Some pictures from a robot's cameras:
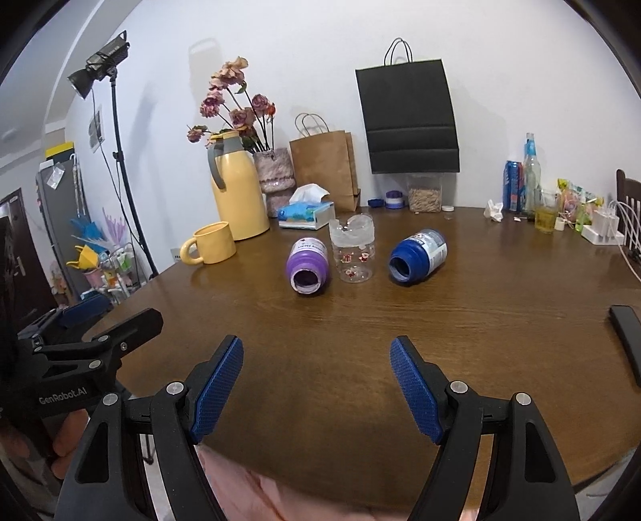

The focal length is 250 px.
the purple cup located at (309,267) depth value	33.6 centimetres
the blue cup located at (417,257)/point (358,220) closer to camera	The blue cup located at (417,257)
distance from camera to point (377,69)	48.7 centimetres
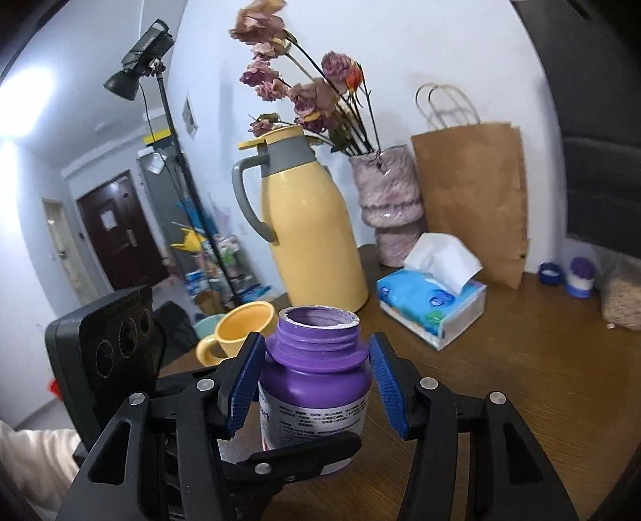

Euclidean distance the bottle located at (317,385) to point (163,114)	348.7 centimetres
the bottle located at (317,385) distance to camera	10.3 centimetres
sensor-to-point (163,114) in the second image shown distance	218.1 centimetres
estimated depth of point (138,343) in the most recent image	11.1 centimetres
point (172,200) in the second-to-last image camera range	113.9 centimetres
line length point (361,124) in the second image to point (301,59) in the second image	36.3 centimetres
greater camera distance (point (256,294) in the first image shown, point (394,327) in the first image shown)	Point (256,294) in the first image shown
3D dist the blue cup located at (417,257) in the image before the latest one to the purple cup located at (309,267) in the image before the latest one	14.9 centimetres
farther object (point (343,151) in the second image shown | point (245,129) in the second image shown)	Point (245,129) in the second image shown
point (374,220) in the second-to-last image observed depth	65.0 centimetres
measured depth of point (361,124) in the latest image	35.6 centimetres
